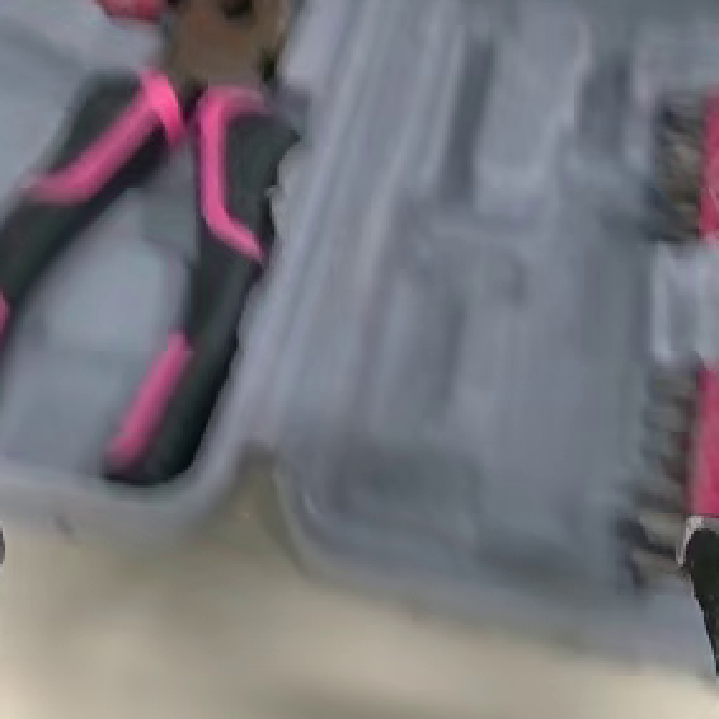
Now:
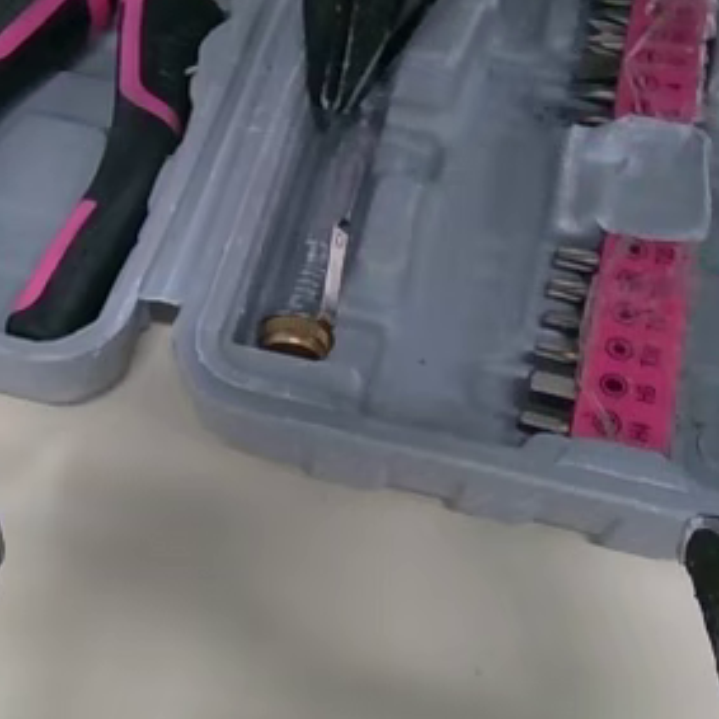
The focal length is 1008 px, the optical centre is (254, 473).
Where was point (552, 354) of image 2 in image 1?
[659, 490]
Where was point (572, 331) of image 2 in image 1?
[679, 468]
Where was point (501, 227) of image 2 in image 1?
[593, 353]
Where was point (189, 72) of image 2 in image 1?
[268, 196]
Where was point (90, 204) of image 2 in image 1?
[178, 341]
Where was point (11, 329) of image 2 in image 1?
[107, 473]
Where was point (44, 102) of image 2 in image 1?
[125, 236]
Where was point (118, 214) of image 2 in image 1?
[206, 351]
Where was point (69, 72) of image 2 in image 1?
[146, 198]
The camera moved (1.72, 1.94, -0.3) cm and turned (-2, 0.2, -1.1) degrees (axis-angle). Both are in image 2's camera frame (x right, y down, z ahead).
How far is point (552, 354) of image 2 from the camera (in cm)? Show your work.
Same point in image 1: (659, 490)
Lens distortion: small
Without the rotation = (659, 490) rotated by (2, -0.2, 1.1) degrees = (655, 463)
Disparity in y = 463 - 354 = 109 px
Pixels from centre = 463 - 473 = -10 px
Depth = (focal length · move down - pixels from centre · move ahead) / disparity = (1008 · 1.94 - (-10) · (-0.3)) / 109 = (1955.52 - 3) / 109 = 1952.52 / 109 = 17.9 cm
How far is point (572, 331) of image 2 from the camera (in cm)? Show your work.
Same point in image 1: (679, 468)
Lens distortion: small
Without the rotation = (679, 468) rotated by (2, -0.2, 1.1) degrees = (675, 441)
Disparity in y = 441 - 331 = 110 px
Pixels from centre = 441 - 473 = -32 px
Depth = (focal length · move down - pixels from centre · move ahead) / disparity = (1008 · 1.94 - (-32) · (-0.3)) / 110 = (1955.52 - 9.6) / 110 = 1945.92 / 110 = 17.7 cm
